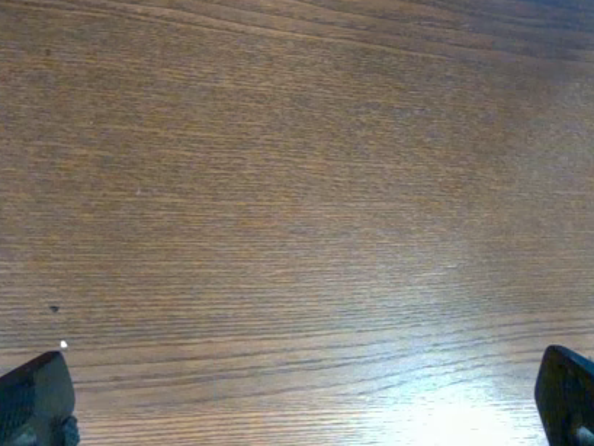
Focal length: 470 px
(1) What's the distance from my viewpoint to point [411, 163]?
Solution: Point [411, 163] lies at roughly 230 mm from the camera.
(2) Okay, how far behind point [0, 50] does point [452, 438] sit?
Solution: Along the optical axis, point [452, 438] is offset behind point [0, 50] by 71 mm.
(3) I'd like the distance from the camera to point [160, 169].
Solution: Along the camera's viewing axis, point [160, 169] is 207 mm out.
